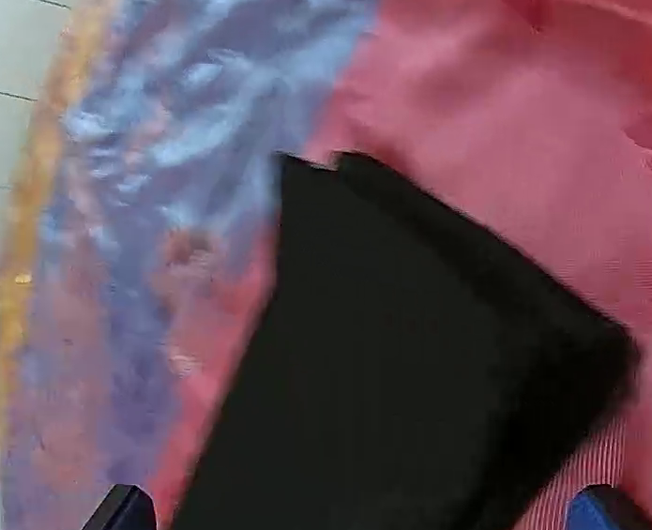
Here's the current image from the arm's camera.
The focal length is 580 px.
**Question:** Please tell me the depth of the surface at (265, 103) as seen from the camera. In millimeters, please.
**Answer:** 238 mm

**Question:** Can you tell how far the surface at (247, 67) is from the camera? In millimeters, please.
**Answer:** 261 mm

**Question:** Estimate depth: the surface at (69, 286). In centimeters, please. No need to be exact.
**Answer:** 51 cm

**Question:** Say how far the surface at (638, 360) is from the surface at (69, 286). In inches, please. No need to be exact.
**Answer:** 20 in

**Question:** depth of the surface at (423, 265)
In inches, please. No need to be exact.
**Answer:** 5 in

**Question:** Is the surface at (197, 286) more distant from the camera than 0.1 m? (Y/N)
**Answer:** Y

